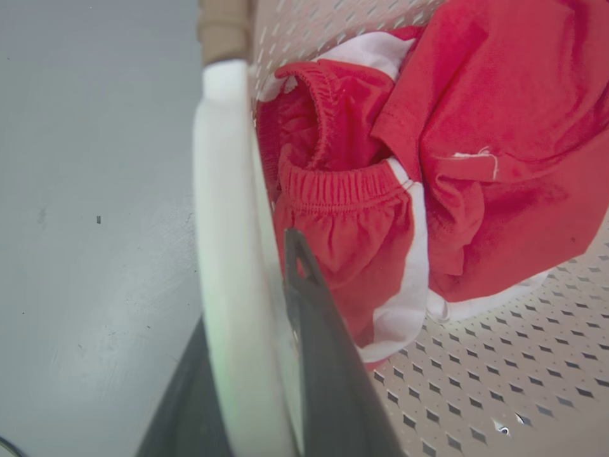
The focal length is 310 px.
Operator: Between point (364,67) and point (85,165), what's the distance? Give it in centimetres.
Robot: Roughly 38.2 centimetres in a straight line.
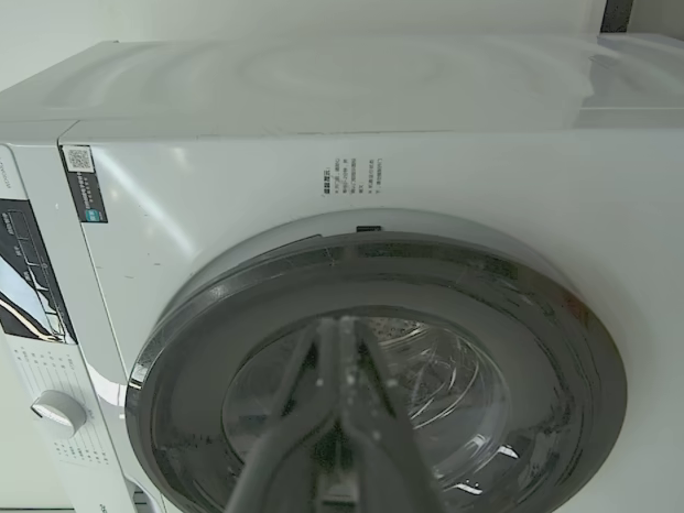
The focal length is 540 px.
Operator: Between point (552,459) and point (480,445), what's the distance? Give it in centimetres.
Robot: Roughly 7.9 centimetres in a straight line.
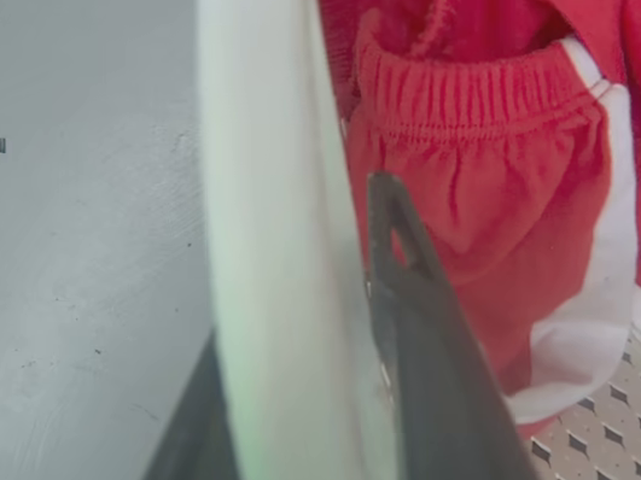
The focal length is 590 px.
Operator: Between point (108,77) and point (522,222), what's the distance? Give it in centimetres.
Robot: Roughly 33.9 centimetres in a straight line.
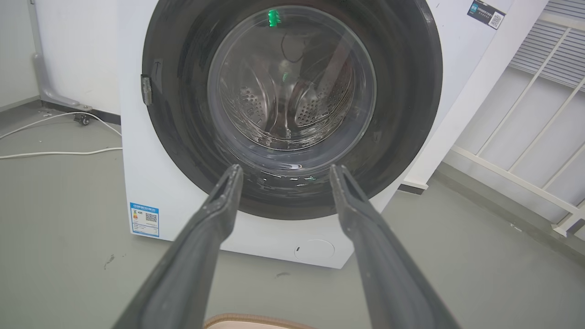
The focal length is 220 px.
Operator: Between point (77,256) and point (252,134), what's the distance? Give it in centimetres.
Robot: Roughly 55.6 centimetres in a straight line.
